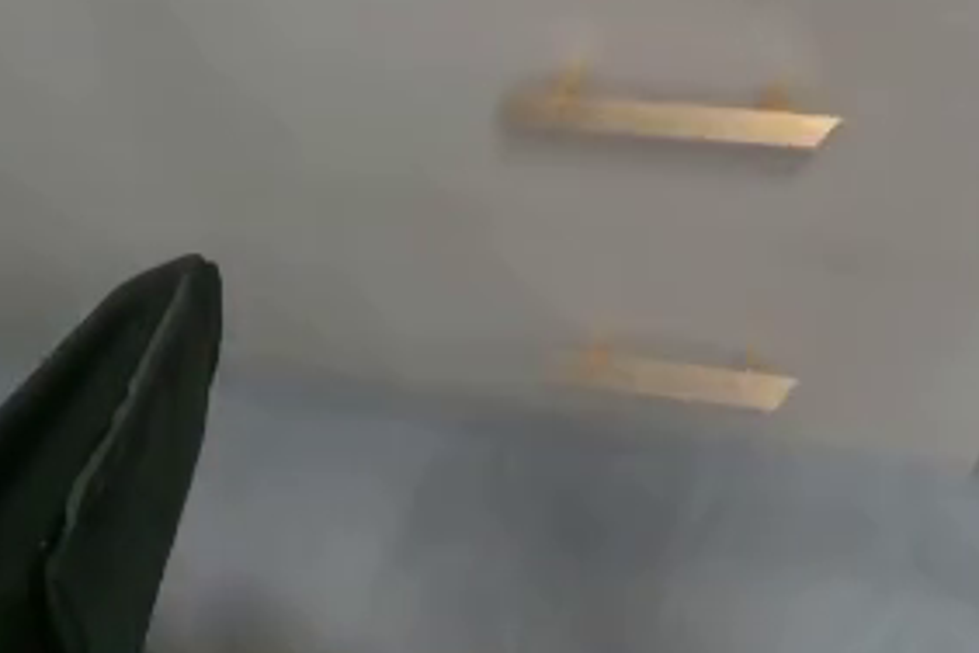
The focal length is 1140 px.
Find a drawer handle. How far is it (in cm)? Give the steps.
Location: (706, 380)
Endpoints: (557, 362), (791, 393)
Size in the image = √((791 - 557)² + (393 - 362)²) = 236 px
Actual size ≈ 15.6 cm
Depth = focal length × actual size / size in the image = 1140 × 15.6 / 236 = 75.4 cm
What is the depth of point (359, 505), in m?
0.821
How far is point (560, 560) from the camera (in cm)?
78.0
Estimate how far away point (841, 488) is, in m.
0.781
